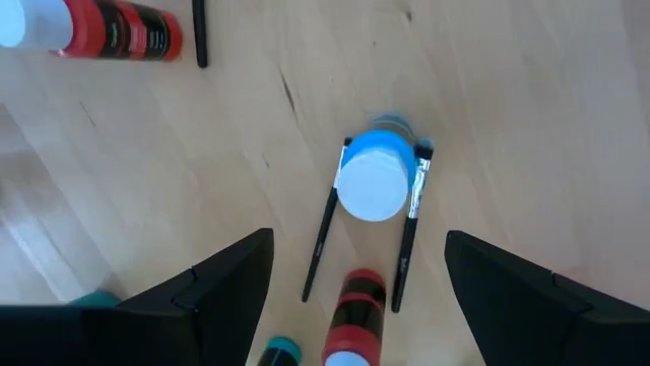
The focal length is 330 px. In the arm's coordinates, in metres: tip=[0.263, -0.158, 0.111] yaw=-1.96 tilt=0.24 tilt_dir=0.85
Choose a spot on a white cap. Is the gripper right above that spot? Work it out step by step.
White cap: at (373, 178)
Going straight down, the gripper lands at: (366, 221)
Offset right in the picture ≈ 0.002 m
Offset up in the picture ≈ 0.017 m
Picture right, in the arm's axes = (cos(yaw), sin(yaw)) = (cos(-1.96), sin(-1.96)) = (-0.379, -0.925)
Picture up, in the arm's axes = (-sin(yaw), cos(yaw)) = (0.925, -0.379)
Move = offset right × picture right + offset up × picture up = 0.002 × (-0.379, -0.925) + 0.017 × (0.925, -0.379) = (0.015, -0.008) m
Target = tip + move = (0.263, -0.158) + (0.015, -0.008) = (0.278, -0.166) m
Distance to move = √(0.015² + (-0.008)²) = 0.017 m
Lined up (within 0.02 m)? 0.017 < 0.02, so yes
